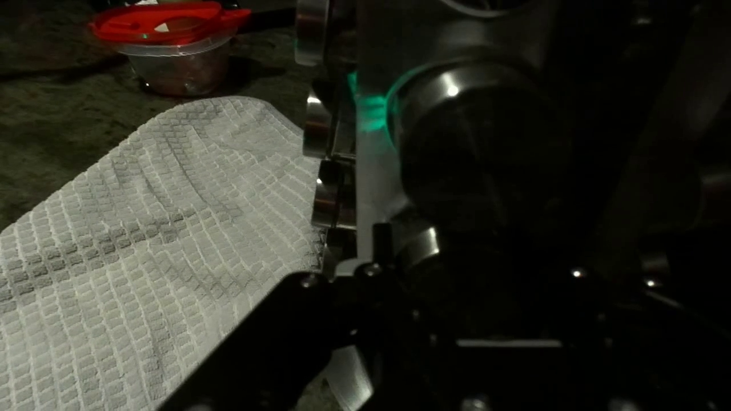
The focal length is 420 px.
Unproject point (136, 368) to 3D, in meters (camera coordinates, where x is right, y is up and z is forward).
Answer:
(-0.174, -0.121, 0.315)

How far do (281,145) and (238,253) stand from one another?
19.5cm

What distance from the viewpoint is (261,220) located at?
0.425m

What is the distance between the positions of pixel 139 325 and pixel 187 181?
186 millimetres

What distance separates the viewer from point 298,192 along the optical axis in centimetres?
43.8

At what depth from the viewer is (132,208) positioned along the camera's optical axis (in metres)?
0.431

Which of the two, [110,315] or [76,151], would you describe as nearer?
[110,315]

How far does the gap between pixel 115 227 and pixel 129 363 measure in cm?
14.6

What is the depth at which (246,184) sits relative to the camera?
477 millimetres

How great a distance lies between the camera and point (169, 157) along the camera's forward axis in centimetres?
50.7

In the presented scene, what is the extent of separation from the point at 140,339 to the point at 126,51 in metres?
0.457

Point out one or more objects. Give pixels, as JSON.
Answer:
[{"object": "jar", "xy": [425, 246]}]

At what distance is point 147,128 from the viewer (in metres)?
0.534

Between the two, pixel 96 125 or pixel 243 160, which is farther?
pixel 96 125

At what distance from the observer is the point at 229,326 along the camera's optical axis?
12.41 inches

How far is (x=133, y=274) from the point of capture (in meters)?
0.384

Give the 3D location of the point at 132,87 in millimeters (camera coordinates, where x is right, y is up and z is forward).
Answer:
(-383, 195, 680)

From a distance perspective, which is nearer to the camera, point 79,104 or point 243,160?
point 243,160
